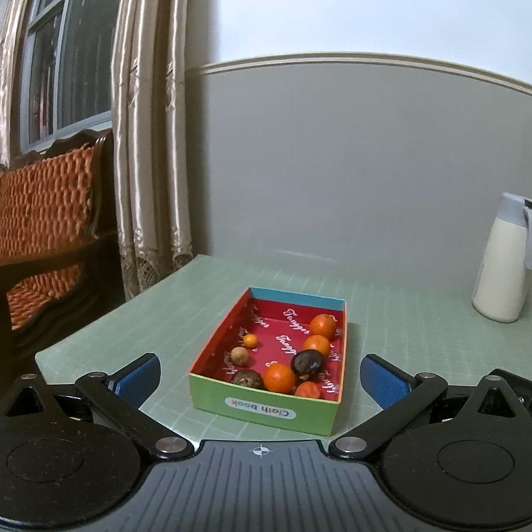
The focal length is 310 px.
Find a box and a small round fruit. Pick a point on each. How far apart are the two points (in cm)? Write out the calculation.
Box: at (278, 316), depth ≈ 53.1 cm
Small round fruit: at (278, 377), depth ≈ 35.2 cm
Difference across the image ≈ 5.4 cm
Depth difference = 53.1 - 35.2 = 17.9 cm
Total distance = sqrt(difference across the image^2 + depth difference^2) = sqrt(5.4^2 + 17.9^2) = 18.7 cm
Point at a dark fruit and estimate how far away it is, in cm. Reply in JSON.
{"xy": [307, 362], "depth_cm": 38.2}
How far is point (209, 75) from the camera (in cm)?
70.8
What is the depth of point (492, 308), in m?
0.51
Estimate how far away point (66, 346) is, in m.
0.43
